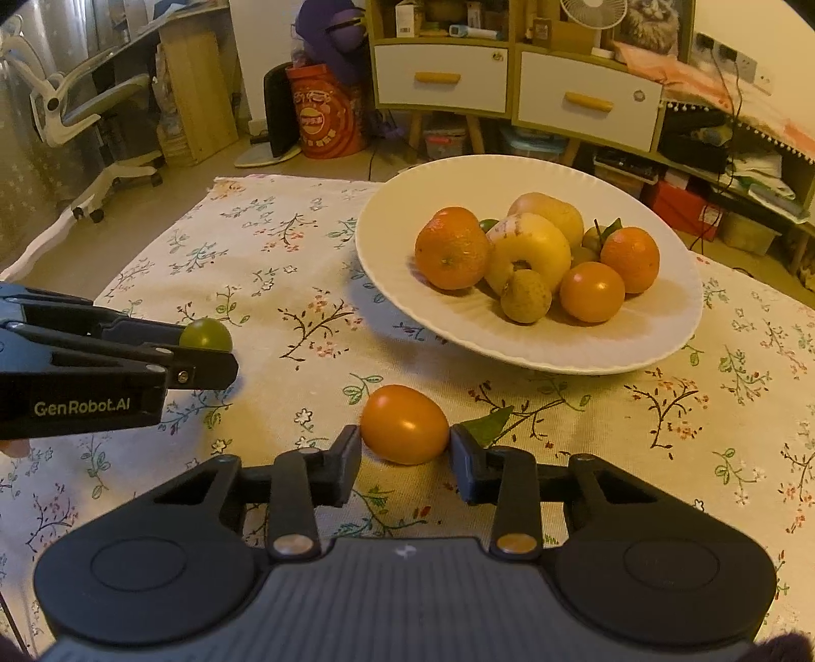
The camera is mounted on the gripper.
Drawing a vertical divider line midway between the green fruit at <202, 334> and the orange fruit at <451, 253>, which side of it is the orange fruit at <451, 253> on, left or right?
Right.
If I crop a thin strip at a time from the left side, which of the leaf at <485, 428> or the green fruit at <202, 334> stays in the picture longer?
The leaf.
